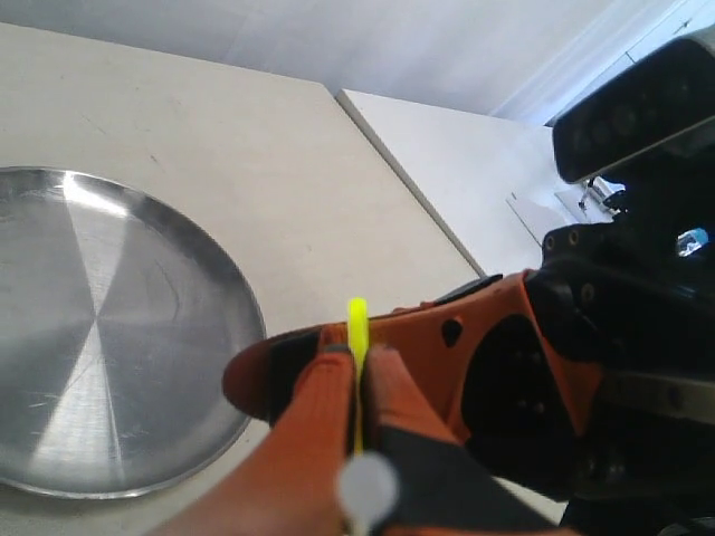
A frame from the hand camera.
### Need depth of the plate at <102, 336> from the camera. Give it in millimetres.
365 mm

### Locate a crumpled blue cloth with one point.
The camera can't see the crumpled blue cloth from here.

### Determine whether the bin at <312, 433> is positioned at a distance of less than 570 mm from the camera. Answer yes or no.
I'd need a view that shows the bin, and this one doesn't.

